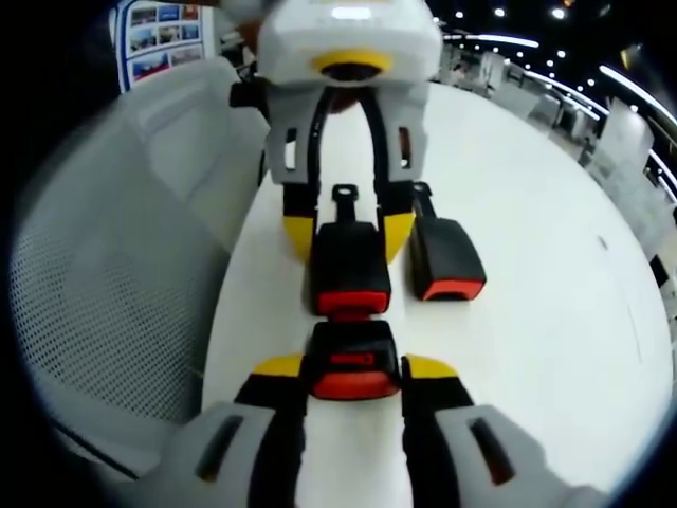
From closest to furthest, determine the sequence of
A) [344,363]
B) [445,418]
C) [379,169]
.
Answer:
[445,418]
[344,363]
[379,169]

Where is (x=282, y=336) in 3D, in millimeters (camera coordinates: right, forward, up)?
(-44, 147, -53)

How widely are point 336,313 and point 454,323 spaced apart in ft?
0.293

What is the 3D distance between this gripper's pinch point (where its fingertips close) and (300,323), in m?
0.048

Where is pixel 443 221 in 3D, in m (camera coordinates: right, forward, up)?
(0.085, 0.180, 0.033)

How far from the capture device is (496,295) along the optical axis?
0.538ft

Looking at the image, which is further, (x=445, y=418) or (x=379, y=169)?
(x=379, y=169)

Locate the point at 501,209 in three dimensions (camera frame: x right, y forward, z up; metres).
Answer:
(0.205, 0.237, 0.067)

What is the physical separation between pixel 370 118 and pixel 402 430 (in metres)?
0.196

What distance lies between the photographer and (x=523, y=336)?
139mm

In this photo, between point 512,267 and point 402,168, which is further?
point 512,267

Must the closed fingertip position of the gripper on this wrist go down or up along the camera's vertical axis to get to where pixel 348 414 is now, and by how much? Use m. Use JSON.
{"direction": "down", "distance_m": 0.034}

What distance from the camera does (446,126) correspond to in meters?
0.423

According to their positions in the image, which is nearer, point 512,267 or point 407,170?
point 407,170

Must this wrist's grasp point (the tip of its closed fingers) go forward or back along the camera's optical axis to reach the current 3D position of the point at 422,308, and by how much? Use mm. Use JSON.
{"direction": "forward", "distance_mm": 34}

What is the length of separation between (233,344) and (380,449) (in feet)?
0.404

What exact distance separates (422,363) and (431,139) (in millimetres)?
403

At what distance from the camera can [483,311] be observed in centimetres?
15.6

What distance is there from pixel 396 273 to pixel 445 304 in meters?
0.048

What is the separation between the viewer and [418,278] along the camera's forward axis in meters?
0.163

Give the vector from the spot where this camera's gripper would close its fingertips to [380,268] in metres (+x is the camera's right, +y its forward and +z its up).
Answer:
(0.019, 0.020, 0.057)

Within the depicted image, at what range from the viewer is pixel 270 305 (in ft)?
0.526

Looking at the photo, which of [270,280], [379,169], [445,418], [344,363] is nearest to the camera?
[445,418]

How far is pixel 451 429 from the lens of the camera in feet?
0.156

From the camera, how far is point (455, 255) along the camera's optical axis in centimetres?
15.2

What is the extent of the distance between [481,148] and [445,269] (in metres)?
0.384

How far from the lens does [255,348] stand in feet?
0.458
